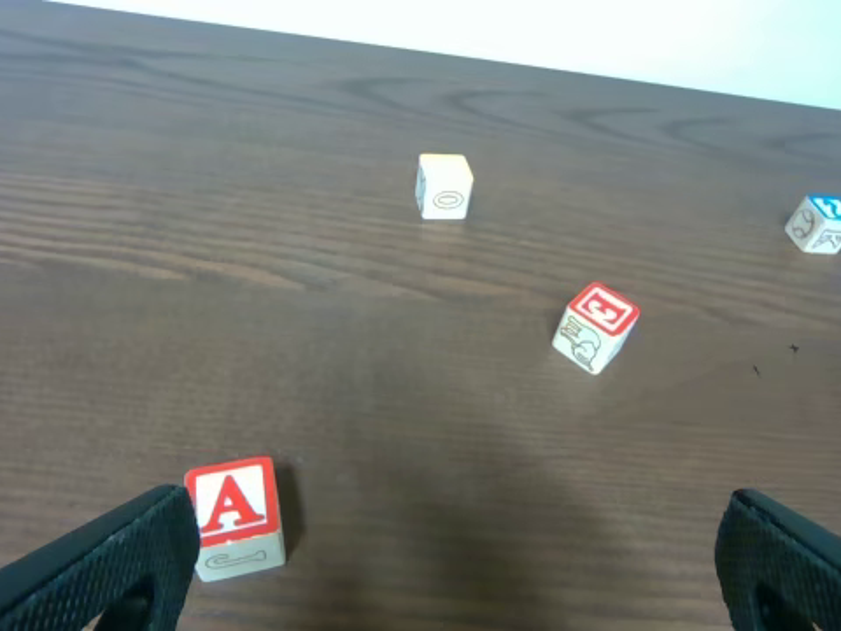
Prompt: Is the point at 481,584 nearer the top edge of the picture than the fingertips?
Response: No.

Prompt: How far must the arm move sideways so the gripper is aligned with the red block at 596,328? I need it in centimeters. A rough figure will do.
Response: I'd say 7cm to the right.

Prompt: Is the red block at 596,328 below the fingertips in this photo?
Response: No.

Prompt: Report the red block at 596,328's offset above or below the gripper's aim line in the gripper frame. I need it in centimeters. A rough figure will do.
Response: Move the gripper 6cm down.

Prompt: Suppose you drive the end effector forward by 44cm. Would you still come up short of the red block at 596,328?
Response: No.

